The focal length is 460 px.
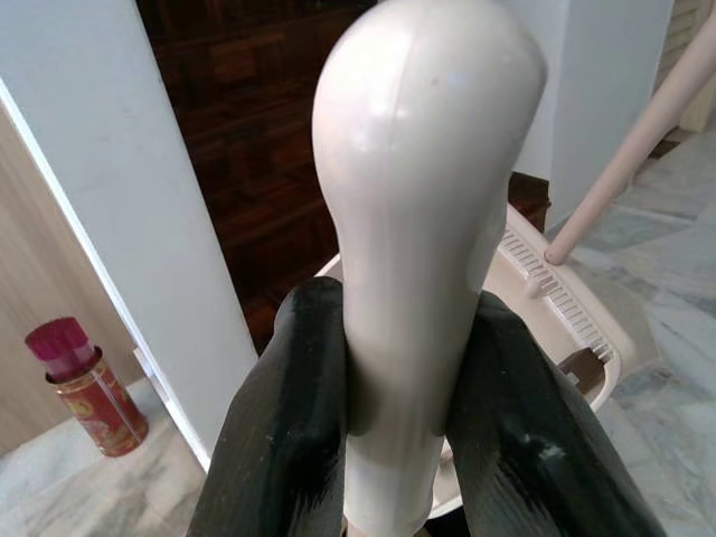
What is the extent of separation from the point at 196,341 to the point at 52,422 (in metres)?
0.655

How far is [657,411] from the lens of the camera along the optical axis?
92.2cm

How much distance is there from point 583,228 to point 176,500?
0.885 meters

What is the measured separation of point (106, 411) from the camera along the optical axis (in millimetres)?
926

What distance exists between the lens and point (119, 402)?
37.20 inches

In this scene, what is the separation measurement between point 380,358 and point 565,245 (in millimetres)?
404

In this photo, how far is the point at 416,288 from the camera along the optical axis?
0.203ft

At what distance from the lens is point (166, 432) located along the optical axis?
3.358 feet

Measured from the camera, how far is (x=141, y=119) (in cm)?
53.8

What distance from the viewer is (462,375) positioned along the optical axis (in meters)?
0.074

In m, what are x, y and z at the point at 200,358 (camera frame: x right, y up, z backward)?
(-0.255, -0.144, -0.722)

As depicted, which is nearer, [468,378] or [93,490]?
[468,378]

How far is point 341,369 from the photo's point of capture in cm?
6.5

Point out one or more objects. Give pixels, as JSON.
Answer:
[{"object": "broom", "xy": [421, 234]}]

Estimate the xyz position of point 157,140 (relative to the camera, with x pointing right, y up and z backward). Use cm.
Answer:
(-25.1, 15.6, -55.8)

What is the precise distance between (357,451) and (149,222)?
58.0cm

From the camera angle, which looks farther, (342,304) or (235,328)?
(235,328)

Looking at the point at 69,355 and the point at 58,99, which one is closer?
the point at 58,99
